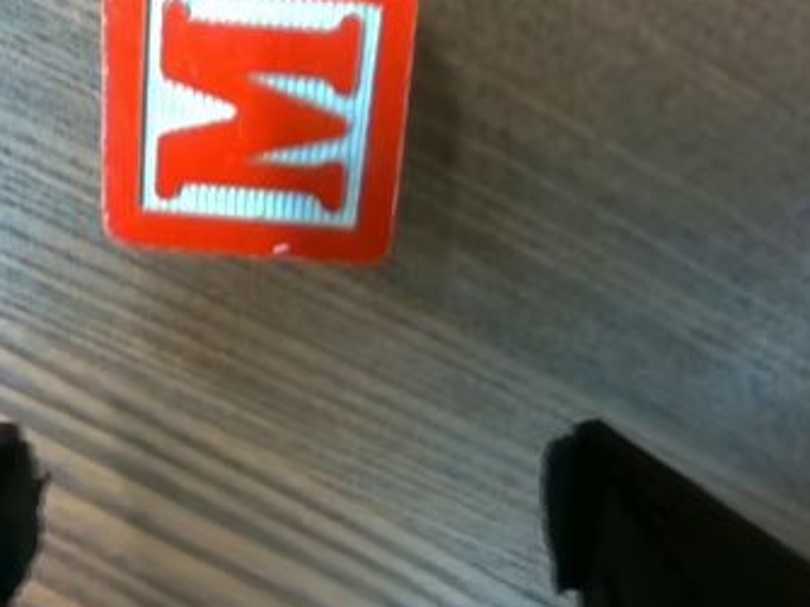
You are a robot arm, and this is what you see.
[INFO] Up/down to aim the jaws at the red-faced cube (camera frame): up
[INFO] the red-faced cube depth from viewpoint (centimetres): 8
